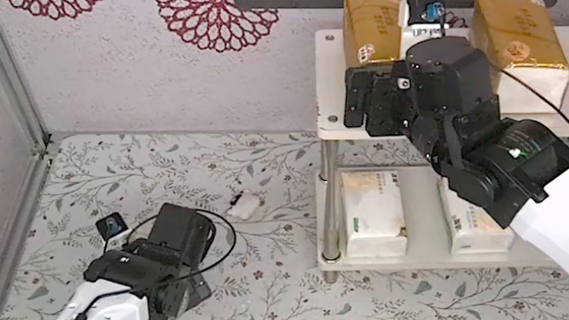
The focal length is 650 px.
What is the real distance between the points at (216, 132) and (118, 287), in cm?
69.8
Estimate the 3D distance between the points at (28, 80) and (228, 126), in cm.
37.1
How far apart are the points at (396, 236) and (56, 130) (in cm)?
73.9
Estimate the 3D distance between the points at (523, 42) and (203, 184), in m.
0.634
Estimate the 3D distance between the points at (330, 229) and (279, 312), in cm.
17.1
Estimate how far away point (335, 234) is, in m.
0.944
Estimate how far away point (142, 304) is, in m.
0.583
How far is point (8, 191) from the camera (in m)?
1.183
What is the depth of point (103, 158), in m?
1.213
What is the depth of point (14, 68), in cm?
113.9
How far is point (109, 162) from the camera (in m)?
1.202
